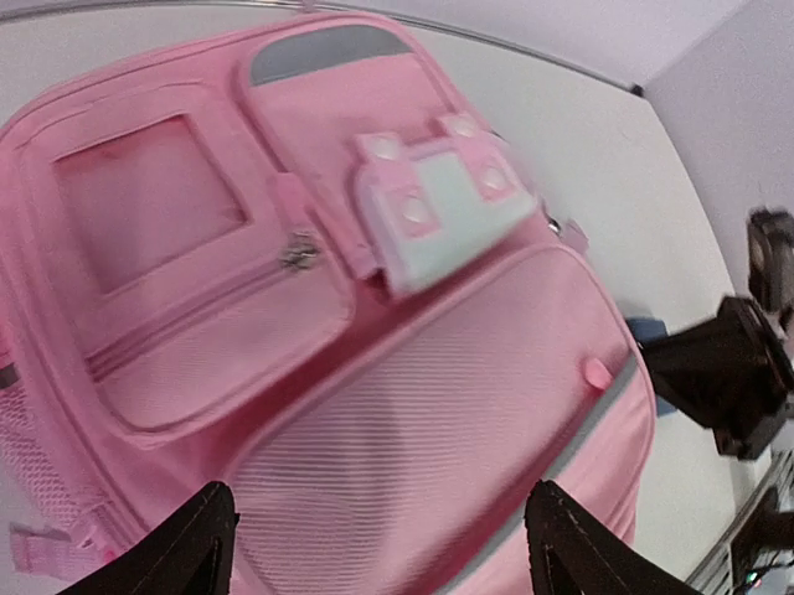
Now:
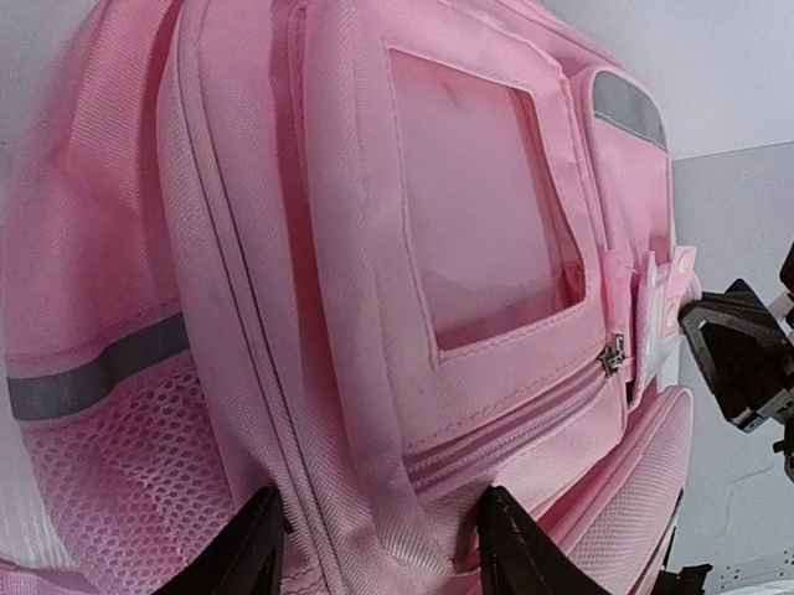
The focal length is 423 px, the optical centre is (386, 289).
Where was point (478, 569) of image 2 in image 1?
moved
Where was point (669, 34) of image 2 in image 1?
out of view
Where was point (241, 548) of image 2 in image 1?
on the gripper
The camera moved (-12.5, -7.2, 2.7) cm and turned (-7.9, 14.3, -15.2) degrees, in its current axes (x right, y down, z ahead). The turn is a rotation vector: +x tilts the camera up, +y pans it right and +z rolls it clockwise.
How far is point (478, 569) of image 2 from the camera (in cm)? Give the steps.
Match in image 1: it moved, so can't triangulate
Depth ~ 8.9 cm
